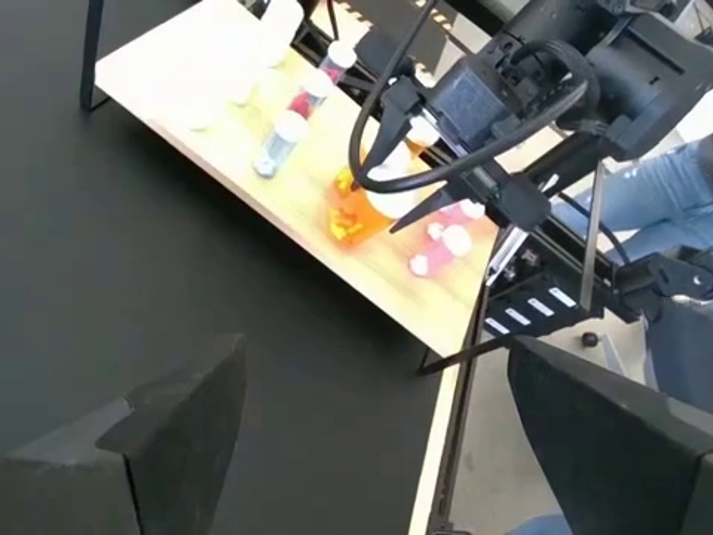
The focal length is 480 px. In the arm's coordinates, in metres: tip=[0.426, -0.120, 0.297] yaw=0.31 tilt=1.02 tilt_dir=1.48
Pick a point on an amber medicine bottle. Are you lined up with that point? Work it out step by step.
Amber medicine bottle: at (355, 208)
Going straight down, the gripper lands at: (119, 493)
Offset right in the image ~ 0.125 m
Offset up in the image ~ 0.226 m
Image right, in the arm's axes = (cos(yaw), sin(yaw)) = (cos(0.31), sin(0.31)) = (0.952, 0.305)
Image up, in the arm's axes = (-sin(yaw), cos(yaw)) = (-0.305, 0.952)
Move = offset right * image right + offset up * image up = 0.125 * (0.952, 0.305) + 0.226 * (-0.305, 0.952) = (0.050, 0.253) m
Goal = tip + move = (0.426, -0.120) + (0.050, 0.253) = (0.476, 0.133) m
Length of the move = sqrt(0.050**2 + 0.253**2) = 0.258 m
Lined up (within 0.02 m)? 0.258 >= 0.02, so no
